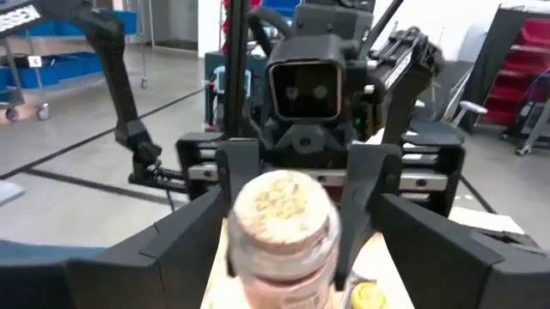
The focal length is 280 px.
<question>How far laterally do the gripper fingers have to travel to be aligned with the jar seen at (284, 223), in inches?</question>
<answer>0.3 in left.</answer>
